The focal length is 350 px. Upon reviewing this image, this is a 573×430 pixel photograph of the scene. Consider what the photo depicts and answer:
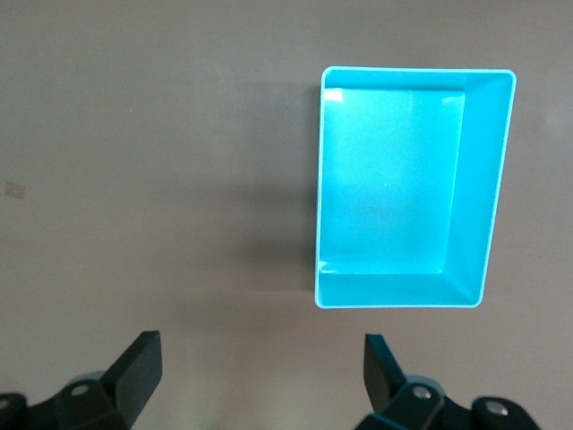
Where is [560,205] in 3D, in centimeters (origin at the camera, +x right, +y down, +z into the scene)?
(44.7, -1.8, 56.3)

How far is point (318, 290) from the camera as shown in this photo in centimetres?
48.8

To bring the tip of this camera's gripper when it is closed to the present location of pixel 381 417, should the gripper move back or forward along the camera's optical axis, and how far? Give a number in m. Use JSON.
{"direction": "back", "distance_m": 0.073}

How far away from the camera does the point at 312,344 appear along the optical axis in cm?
61.2

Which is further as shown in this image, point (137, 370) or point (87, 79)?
point (87, 79)

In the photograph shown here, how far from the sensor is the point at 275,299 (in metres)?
0.59

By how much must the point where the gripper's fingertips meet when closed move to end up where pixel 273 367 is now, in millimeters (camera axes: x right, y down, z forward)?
(-16, 213, 458)

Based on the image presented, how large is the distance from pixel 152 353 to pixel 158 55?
479mm

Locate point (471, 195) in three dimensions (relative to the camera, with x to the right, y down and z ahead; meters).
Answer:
(0.268, -0.030, 0.506)

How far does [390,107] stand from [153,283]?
47.4 centimetres

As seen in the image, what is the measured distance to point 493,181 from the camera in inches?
17.93

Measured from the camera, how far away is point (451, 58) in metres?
0.51

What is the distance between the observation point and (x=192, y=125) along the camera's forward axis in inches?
20.61

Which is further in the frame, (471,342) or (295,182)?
(471,342)

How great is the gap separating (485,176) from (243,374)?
0.51 m

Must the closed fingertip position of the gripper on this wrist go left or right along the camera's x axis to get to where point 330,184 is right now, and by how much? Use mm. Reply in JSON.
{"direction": "right", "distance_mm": 77}

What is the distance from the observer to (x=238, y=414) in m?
0.64

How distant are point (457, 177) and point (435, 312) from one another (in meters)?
0.24

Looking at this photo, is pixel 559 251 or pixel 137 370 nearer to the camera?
pixel 137 370

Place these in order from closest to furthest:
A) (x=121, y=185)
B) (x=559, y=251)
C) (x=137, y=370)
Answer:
(x=137, y=370)
(x=121, y=185)
(x=559, y=251)

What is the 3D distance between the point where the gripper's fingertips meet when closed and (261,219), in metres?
0.40

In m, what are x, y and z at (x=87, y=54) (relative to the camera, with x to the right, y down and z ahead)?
(-0.292, -0.235, 0.498)

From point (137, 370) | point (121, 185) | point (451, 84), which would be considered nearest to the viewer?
point (137, 370)

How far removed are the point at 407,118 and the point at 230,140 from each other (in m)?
0.27

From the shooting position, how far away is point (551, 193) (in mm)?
558

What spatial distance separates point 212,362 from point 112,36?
0.55 m

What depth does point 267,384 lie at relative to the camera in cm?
63.0
